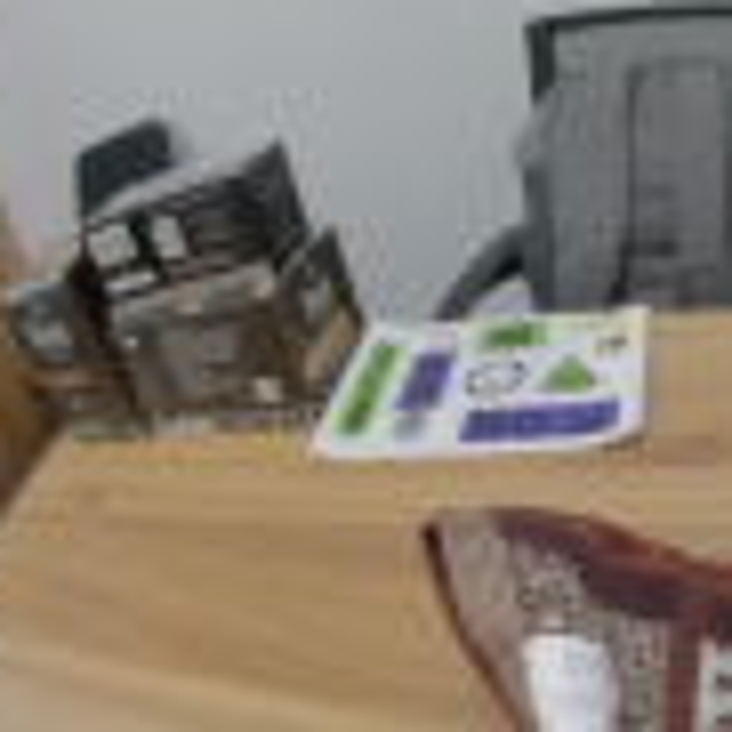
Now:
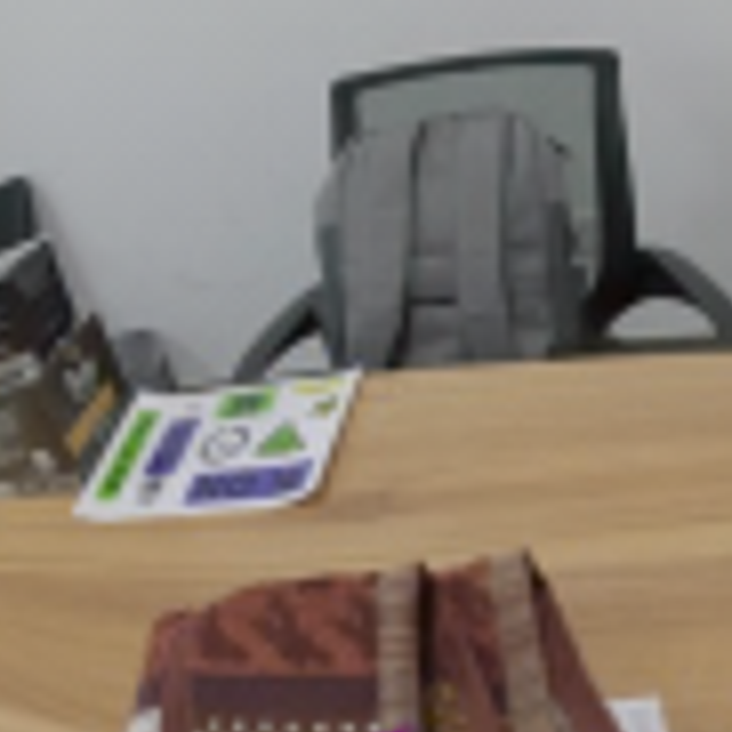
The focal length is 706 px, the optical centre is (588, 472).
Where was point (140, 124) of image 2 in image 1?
[290, 68]
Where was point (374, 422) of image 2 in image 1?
[676, 362]
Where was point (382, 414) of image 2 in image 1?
[682, 354]
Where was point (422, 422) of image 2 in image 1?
[730, 364]
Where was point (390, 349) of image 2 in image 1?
[607, 295]
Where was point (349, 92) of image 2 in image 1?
[544, 35]
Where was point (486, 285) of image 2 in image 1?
[709, 235]
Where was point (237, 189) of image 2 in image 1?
[397, 135]
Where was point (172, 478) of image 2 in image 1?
[438, 414]
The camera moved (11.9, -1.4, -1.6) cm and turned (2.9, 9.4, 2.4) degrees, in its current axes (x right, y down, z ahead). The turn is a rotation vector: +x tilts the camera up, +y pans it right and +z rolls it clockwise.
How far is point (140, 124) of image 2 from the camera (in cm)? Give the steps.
Match in image 1: (290, 68)
Lens distortion: too large to triangulate
Estimated depth ≈ 122.5 cm
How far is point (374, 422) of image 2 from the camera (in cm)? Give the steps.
Match in image 1: (676, 362)
Lens distortion: too large to triangulate
Estimated depth ≈ 44.3 cm
